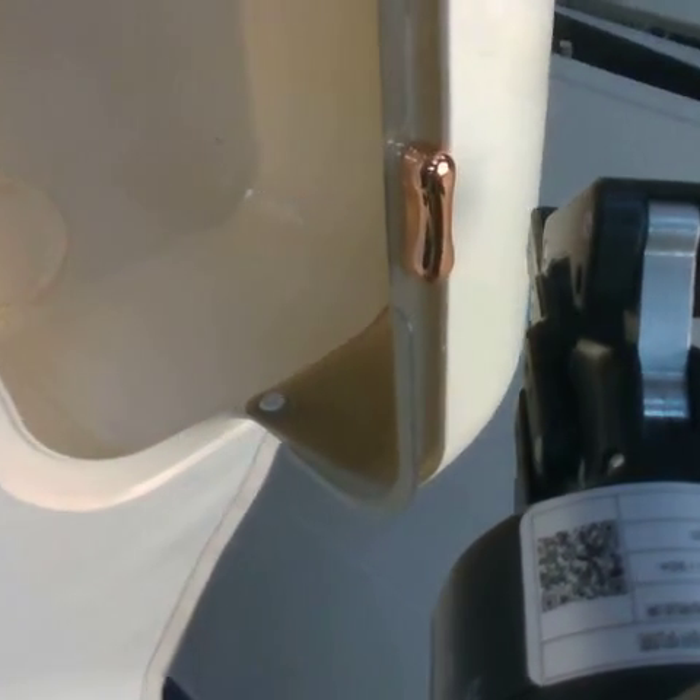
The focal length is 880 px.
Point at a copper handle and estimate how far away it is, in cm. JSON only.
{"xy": [428, 166], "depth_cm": 25.3}
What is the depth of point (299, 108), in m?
0.51
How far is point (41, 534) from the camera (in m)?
0.56
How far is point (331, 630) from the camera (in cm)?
145.3
